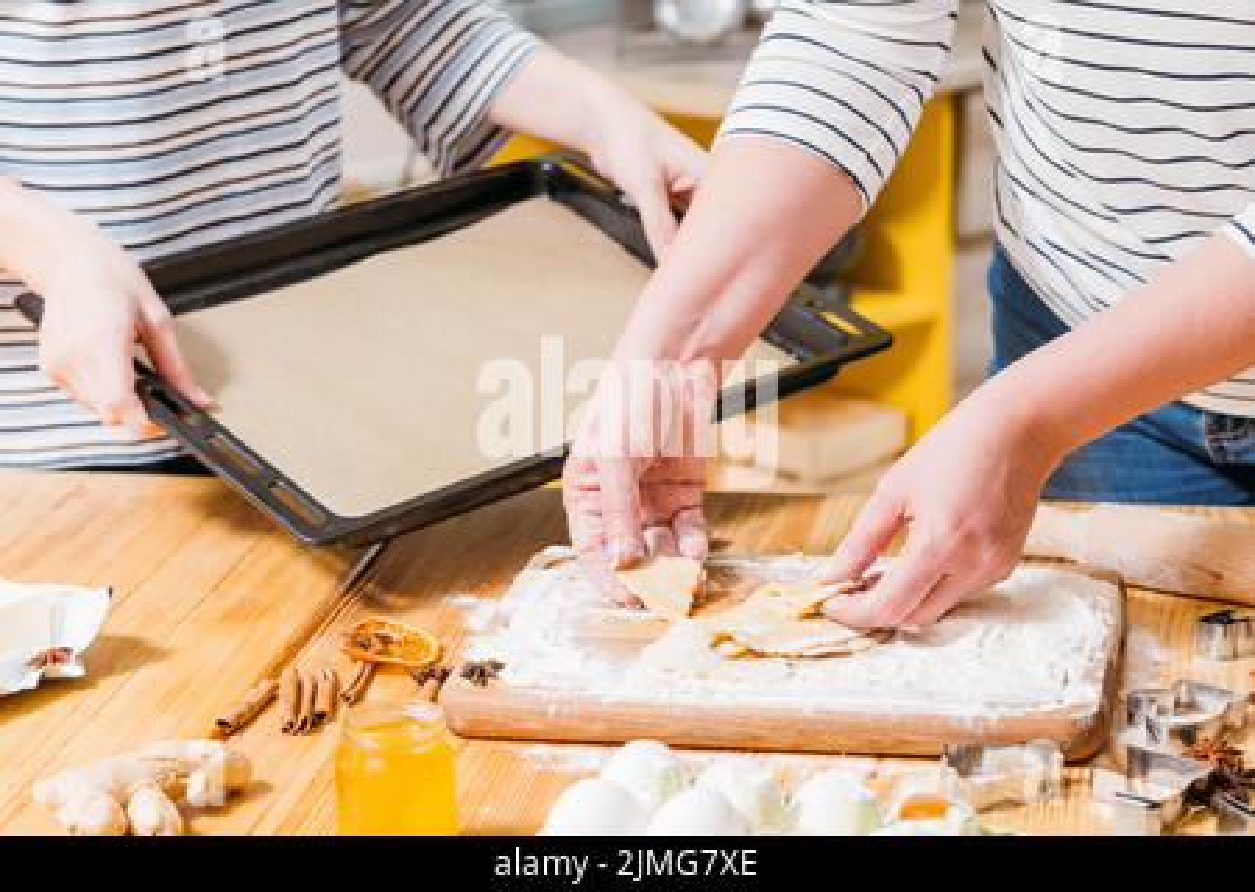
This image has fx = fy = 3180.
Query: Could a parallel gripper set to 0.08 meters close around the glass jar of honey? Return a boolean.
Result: true
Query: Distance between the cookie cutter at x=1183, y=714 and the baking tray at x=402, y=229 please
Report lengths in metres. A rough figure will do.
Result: 0.7 meters
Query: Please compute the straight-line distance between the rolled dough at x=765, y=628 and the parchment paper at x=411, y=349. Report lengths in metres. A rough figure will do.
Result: 0.4 meters
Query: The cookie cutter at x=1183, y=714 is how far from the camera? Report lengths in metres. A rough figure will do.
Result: 1.6 meters
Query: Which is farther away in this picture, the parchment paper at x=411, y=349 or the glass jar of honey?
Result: the parchment paper
